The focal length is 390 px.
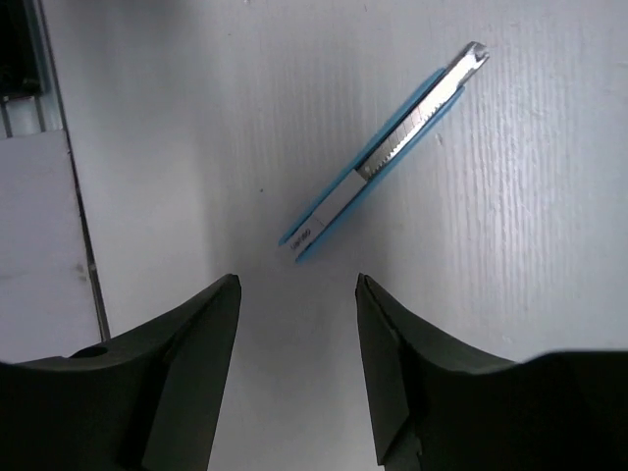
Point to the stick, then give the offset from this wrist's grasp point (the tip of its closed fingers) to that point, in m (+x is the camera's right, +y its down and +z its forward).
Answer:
(383, 157), offset (0.041, -0.059, 0.045)

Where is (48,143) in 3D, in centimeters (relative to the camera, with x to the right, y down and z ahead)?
(-17.4, -6.4, 24.9)

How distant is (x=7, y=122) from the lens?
10.05 inches

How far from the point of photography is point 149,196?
0.241 metres

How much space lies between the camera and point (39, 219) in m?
0.261

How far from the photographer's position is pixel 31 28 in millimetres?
236

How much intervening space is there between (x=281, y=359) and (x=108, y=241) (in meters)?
0.140

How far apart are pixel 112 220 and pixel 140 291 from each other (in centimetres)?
5.1

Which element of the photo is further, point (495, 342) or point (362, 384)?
point (362, 384)

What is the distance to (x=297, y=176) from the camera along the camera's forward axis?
0.703 feet

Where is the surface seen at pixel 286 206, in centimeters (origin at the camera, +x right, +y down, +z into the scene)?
(-1.6, -2.0, 21.9)

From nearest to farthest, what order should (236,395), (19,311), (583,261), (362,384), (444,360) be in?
(444,360) < (583,261) < (362,384) < (236,395) < (19,311)

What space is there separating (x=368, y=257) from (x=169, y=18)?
17.6cm

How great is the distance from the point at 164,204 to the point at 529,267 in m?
0.211

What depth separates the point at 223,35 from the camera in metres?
0.209

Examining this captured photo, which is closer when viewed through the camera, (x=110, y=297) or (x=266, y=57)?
(x=266, y=57)

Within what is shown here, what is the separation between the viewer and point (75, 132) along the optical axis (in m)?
0.246

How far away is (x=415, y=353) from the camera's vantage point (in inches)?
3.01
